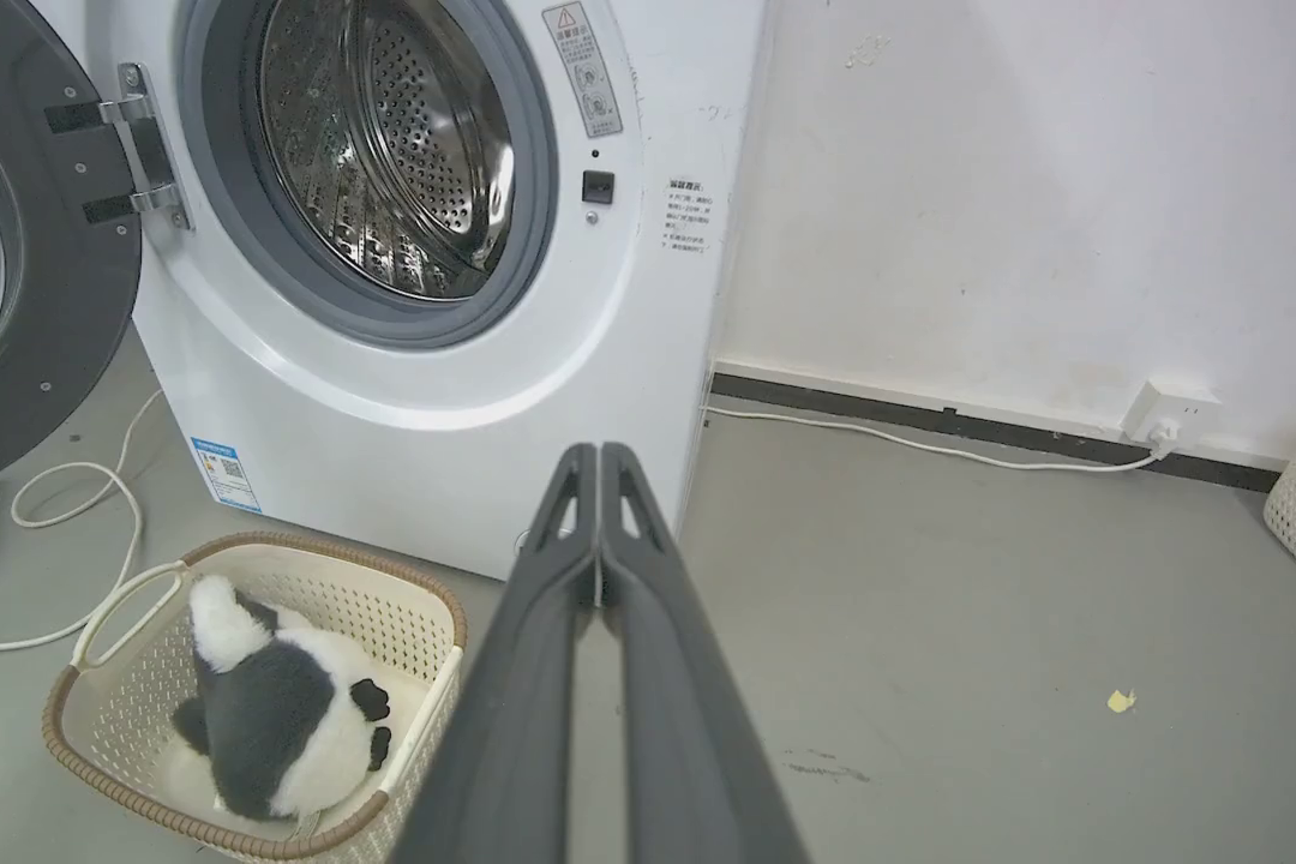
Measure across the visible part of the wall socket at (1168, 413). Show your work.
True size: about 12.2 cm
Edge pixels: (1130, 407), (1217, 422)
Size in the image = sqrt((1217 - 1130)^2 + (422 - 407)^2) = 88 px
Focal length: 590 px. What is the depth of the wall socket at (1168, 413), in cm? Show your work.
Depth = focal length * true size / size in the image = 590 * 12.2 / 88 = 81.8 cm
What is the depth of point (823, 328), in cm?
96.3
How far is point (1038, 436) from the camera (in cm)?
95.7
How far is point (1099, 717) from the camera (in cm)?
60.7
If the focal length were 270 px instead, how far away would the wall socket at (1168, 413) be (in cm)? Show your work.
Depth = focal length * true size / size in the image = 270 * 12.2 / 88 = 37.4 cm
